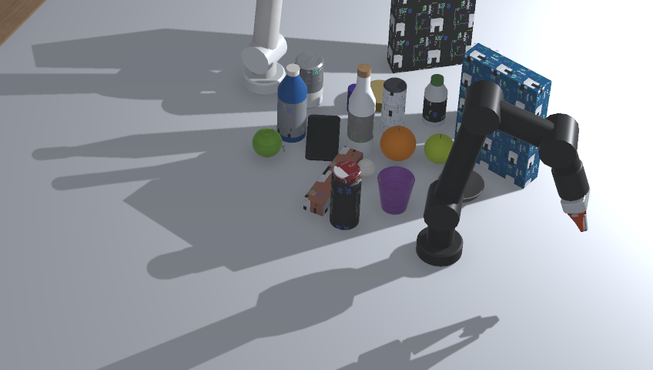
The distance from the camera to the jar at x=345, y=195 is 3.75m.
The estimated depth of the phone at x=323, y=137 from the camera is 4.03m.
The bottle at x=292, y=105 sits 3.96m from the camera.
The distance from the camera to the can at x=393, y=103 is 3.99m.
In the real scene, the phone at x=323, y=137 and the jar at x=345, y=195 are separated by 0.32m, point to point.
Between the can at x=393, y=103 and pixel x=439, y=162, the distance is 0.17m.
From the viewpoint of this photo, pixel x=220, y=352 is 3.55m away.
